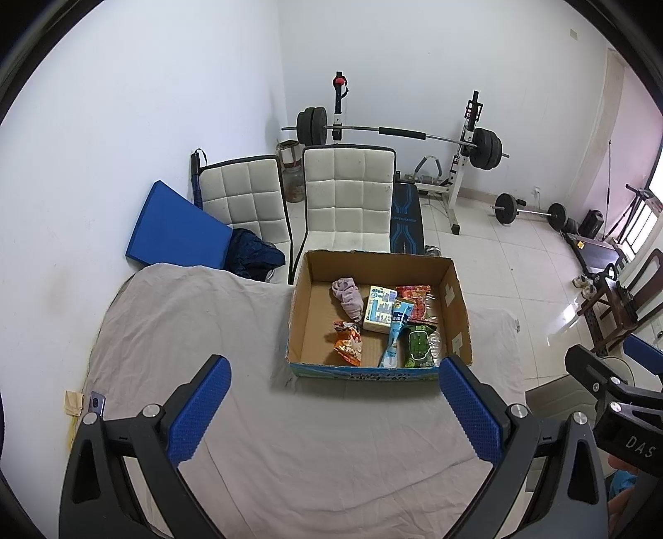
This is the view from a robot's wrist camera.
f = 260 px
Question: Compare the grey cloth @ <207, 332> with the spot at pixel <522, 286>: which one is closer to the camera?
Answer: Going with the grey cloth @ <207, 332>.

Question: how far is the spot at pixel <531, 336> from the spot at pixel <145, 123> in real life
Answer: That's roughly 2217 mm.

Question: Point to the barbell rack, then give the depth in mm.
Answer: <455, 181>, 1788 mm

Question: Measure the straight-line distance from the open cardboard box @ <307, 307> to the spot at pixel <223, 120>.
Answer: That's roughly 1090 mm.

